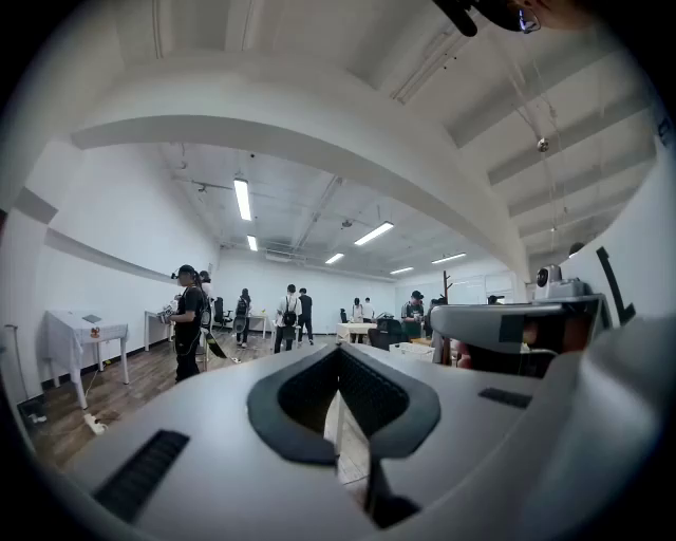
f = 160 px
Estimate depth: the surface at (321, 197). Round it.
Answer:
316 centimetres
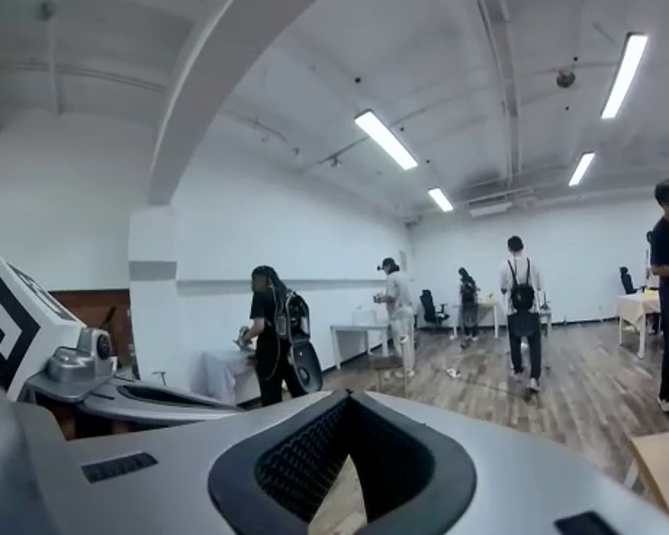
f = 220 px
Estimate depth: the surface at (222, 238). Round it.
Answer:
217 centimetres
